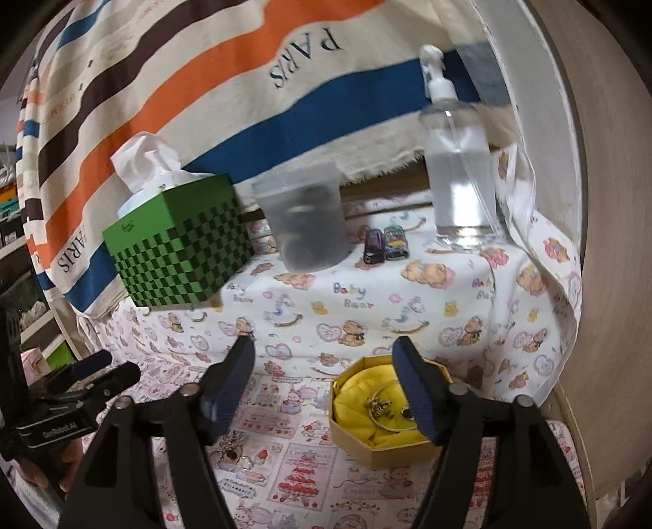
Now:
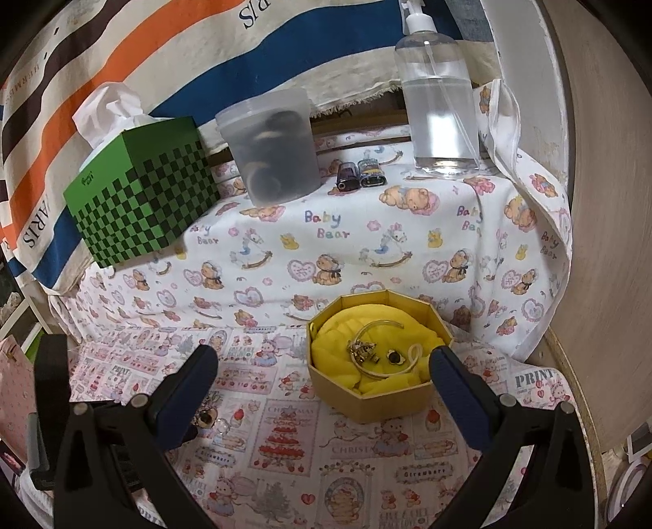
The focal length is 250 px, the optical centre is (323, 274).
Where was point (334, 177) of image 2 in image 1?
[362, 245]
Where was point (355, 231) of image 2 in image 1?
[379, 303]
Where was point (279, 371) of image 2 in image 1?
[303, 419]
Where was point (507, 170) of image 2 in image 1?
[522, 238]
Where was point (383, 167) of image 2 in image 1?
[407, 236]
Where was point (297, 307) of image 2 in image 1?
[323, 363]
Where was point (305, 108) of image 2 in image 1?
[335, 181]
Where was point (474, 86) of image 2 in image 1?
[492, 152]
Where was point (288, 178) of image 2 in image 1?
[319, 249]
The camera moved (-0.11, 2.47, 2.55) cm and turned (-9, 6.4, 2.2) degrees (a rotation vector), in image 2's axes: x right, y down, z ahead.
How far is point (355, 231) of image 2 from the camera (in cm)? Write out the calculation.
Match in image 1: (379, 303)
Lens distortion: small
Without the rotation = (379, 303) rotated by (9, -6.4, -2.2) degrees = (350, 262)
Disparity in y = 262 - 231 = 31 px
Pixels from centre = 262 - 274 = -12 px
Depth = (focal length × move down - pixels from centre × move ahead) / disparity = (250 × 2.47 - (-12) × 2.55) / 31 = (617.5 - (-30.6)) / 31 = 648.1 / 31 = 20.9 cm
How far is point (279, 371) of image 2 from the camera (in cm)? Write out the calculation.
Match in image 1: (303, 419)
Lens distortion: too large to triangulate
Depth ≈ 23.8 cm
